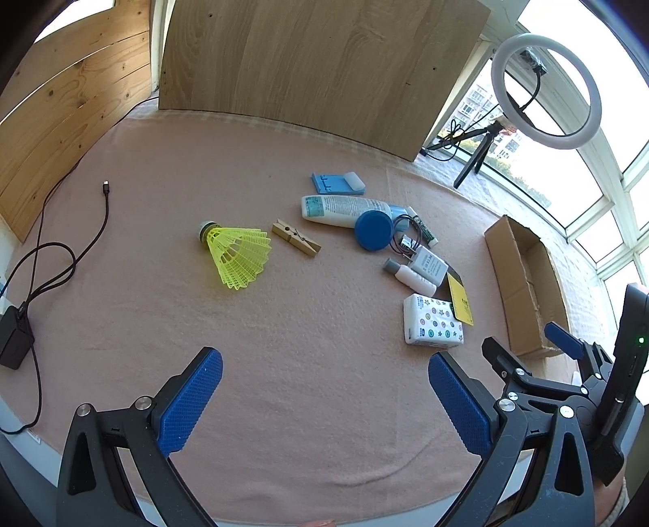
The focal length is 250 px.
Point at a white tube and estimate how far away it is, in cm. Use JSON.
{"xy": [340, 211], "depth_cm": 29.4}
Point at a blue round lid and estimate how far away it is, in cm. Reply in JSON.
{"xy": [373, 230], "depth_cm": 29.4}
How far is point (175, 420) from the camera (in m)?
0.062
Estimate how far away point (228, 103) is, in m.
0.363
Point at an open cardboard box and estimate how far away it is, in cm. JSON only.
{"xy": [523, 283], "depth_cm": 30.6}
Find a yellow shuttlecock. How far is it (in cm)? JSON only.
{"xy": [239, 255], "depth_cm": 24.0}
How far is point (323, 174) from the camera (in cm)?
35.5
